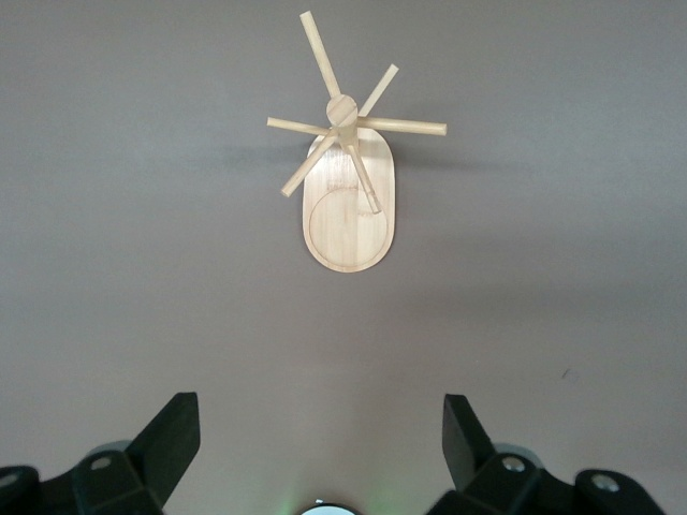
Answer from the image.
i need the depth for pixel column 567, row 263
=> Approximately 25.1 in
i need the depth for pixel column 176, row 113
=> Approximately 24.1 in
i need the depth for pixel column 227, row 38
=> Approximately 23.3 in
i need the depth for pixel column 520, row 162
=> Approximately 24.1 in
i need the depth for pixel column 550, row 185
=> Approximately 24.3 in
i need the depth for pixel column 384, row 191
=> Approximately 24.3 in
